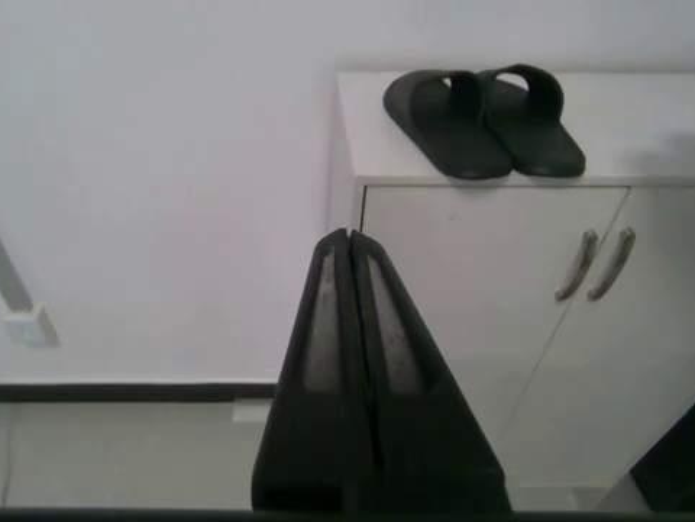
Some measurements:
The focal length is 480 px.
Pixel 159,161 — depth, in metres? Approximately 0.701 metres.
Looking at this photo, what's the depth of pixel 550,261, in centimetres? 51.8 centimetres.
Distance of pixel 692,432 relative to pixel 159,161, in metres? I'd say 1.031 metres.
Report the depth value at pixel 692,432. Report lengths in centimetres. Somewhere near 87.9 centimetres.
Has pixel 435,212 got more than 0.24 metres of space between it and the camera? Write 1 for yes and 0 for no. 1
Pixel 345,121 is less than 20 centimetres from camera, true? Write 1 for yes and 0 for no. 0
